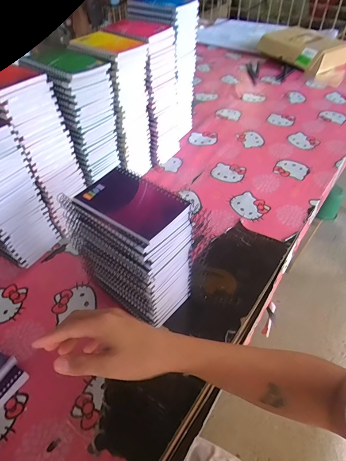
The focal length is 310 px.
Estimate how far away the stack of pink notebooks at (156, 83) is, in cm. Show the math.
Endpoints: (123, 19), (173, 155)
Actual size ≈ 33.4 cm
Apparent size = √((173 - 123)² + (155 - 19)²) = 145 px
Depth = focal length · actual size / apparent size = 310 · 33.4 / 145 = 71.4 cm
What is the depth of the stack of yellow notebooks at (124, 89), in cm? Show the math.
Endpoints: (90, 33), (149, 169)
Actual size ≈ 31.8 cm
Apparent size = √((149 - 90)² + (169 - 33)²) = 148 px
Depth = focal length · actual size / apparent size = 310 · 31.8 / 148 = 66.6 cm
